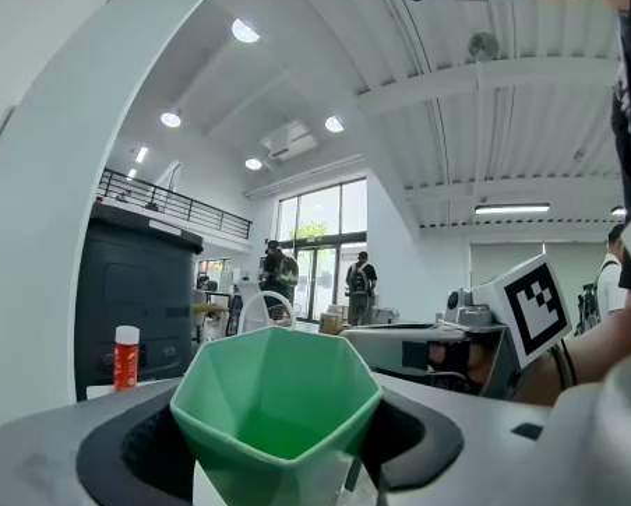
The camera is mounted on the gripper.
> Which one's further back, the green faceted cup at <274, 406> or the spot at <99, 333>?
spot at <99, 333>
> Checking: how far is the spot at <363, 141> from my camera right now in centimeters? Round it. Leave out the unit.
207
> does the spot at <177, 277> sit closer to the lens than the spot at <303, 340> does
No
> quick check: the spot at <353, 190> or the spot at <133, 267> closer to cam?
spot at <133, 267>
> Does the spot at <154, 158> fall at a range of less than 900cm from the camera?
Yes
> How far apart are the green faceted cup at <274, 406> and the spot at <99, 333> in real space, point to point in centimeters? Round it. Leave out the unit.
68
